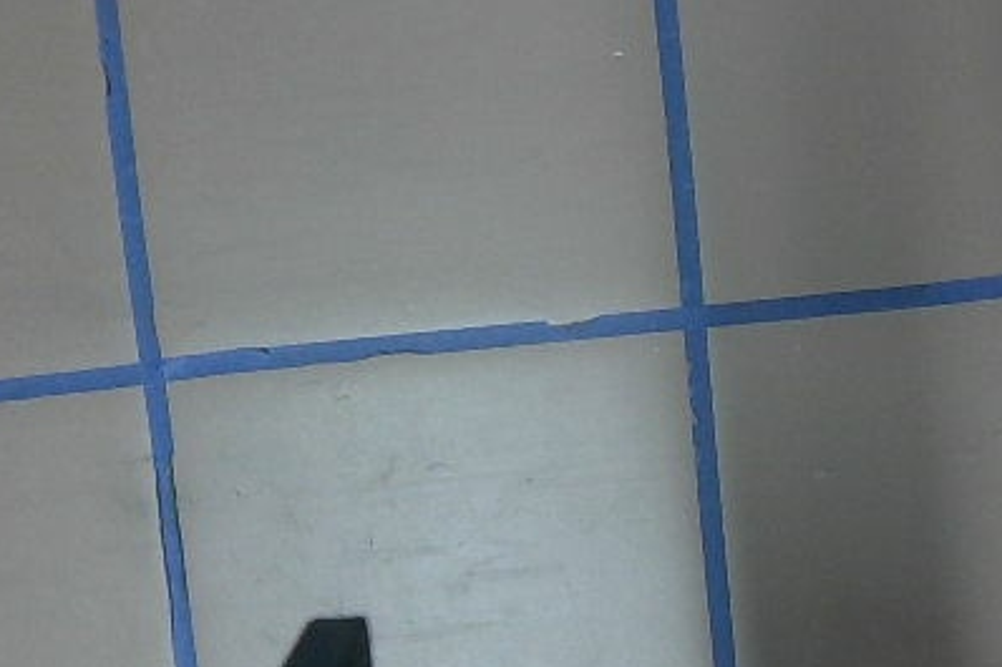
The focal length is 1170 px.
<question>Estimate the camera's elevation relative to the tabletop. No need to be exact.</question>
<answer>It's 0.51 metres up.</answer>
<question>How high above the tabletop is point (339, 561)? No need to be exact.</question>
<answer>Its height is 0.00 metres.</answer>
